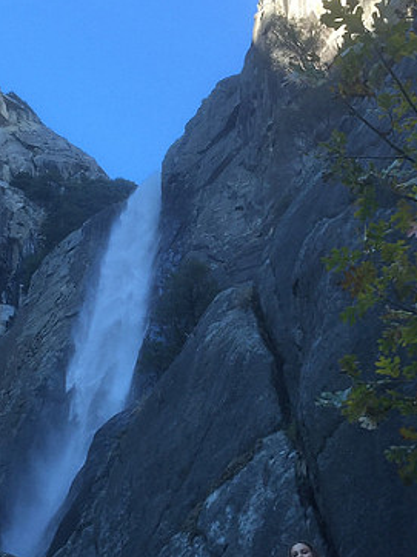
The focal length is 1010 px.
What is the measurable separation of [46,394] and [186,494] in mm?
14071

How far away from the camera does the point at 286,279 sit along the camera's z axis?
16.0m

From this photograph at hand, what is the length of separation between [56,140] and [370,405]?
4742 cm

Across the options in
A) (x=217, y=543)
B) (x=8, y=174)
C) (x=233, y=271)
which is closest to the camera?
(x=217, y=543)

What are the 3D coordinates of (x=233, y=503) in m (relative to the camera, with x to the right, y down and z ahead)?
(0.31, 2.86, 12.65)

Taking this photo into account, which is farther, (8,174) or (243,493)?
(8,174)

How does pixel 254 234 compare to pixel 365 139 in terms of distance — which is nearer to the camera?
pixel 365 139

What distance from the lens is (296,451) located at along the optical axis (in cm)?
1252

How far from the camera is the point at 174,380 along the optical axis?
56.1ft

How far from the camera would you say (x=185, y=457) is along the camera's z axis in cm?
1473

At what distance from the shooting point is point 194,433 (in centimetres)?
1499

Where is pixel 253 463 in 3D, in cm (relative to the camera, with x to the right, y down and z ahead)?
(58, 241, 1296)

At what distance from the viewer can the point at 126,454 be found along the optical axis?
17.0 m

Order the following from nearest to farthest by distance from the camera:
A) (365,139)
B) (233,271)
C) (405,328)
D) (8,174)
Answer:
1. (405,328)
2. (365,139)
3. (233,271)
4. (8,174)

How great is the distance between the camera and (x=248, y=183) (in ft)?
102

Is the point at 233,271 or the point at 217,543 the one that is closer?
the point at 217,543

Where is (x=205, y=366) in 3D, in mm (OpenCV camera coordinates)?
(-48, 1422, 16108)

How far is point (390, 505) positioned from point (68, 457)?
1626 cm

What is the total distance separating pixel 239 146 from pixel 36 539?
1587 centimetres

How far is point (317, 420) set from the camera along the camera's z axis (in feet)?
40.0

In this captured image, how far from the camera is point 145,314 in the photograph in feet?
100

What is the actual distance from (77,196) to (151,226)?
7613 mm

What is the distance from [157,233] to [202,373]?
18.8 m
